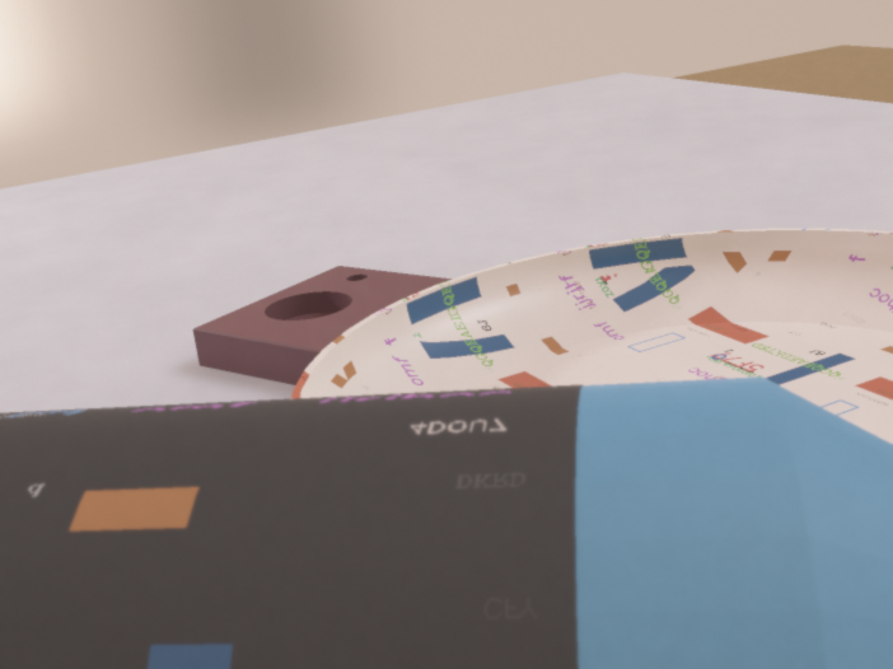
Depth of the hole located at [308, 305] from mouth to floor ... 0.6 cm
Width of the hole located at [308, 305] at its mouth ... 2.5 cm
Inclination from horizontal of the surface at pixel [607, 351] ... 0°
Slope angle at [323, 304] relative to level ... 90°
